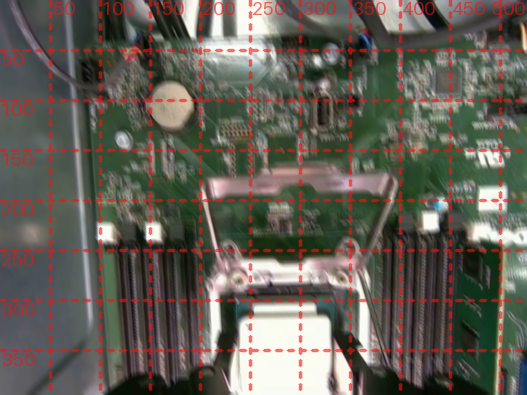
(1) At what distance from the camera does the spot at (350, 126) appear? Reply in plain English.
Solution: 6 inches.
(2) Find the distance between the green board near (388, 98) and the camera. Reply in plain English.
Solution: About 6 inches.
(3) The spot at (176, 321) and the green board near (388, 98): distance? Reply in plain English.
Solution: I'd say 6 inches.
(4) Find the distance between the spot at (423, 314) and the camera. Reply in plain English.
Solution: Maybe 6 inches.
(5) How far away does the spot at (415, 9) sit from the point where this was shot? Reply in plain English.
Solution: Roughly 6 inches.
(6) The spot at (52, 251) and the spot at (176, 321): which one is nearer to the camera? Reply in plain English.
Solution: Should be the spot at (52, 251).
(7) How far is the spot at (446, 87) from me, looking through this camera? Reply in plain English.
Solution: That's 6 inches.
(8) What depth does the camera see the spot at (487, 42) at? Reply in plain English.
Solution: The depth is 6 inches.
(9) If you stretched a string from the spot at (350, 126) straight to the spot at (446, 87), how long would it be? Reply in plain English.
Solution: Just about 2 inches.
